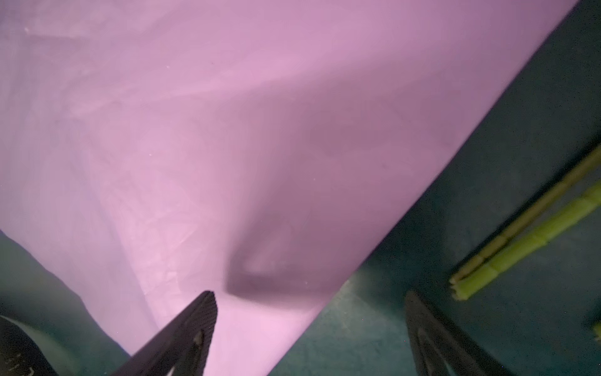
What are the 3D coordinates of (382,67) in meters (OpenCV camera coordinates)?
(0.029, -0.040, 0.079)

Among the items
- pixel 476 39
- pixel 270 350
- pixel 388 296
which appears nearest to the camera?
pixel 476 39

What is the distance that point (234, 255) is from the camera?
111 mm

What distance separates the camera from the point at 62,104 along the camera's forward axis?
11.4cm

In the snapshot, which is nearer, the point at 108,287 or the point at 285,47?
the point at 285,47

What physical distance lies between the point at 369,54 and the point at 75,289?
0.234 m

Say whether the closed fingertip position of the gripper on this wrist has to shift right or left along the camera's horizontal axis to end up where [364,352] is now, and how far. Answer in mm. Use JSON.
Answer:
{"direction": "right", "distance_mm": 31}

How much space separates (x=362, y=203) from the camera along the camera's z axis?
92 mm

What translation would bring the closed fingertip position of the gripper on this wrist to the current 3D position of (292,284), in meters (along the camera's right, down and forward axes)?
(-0.006, -0.001, 0.014)

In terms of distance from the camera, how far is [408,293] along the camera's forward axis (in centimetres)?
9.5

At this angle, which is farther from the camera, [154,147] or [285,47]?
[154,147]

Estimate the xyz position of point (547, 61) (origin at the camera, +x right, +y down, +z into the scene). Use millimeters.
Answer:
(78, -37, 68)

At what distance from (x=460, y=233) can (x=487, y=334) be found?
0.149 ft

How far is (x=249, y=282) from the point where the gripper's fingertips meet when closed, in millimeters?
35

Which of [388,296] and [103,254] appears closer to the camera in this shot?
[388,296]

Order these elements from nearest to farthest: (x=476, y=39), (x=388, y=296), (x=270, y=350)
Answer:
(x=476, y=39), (x=388, y=296), (x=270, y=350)

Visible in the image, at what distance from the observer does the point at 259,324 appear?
0.389ft

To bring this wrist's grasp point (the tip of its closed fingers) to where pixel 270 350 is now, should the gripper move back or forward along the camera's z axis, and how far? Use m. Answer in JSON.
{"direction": "forward", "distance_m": 0.027}

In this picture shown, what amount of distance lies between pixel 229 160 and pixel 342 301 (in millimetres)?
85

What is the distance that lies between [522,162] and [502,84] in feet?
0.088

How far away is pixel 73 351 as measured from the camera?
176 mm

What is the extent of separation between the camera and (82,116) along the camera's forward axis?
0.112 m

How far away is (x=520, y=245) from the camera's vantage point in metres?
0.079

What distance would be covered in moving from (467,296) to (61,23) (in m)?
0.224

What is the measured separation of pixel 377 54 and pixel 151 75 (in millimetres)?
100

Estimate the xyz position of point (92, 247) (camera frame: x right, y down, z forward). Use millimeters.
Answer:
(-134, 38, 132)

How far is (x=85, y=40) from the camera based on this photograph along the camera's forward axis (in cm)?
10.3
